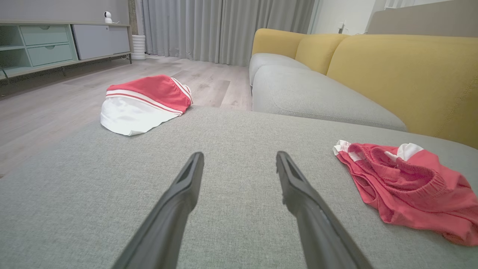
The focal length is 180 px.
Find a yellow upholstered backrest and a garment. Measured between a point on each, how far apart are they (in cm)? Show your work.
Yellow upholstered backrest: at (317, 45), depth ≈ 183.1 cm
Garment: at (146, 101), depth ≈ 38.8 cm
Offset across the image ≈ 134.7 cm
Depth offset = 183.1 − 38.8 = 144.3 cm
Straight-line distance = √(offset across the image² + depth offset²) = √(134.7² + 144.3²) = 197.4 cm
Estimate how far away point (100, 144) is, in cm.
29.3
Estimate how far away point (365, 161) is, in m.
0.28
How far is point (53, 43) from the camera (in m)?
1.45
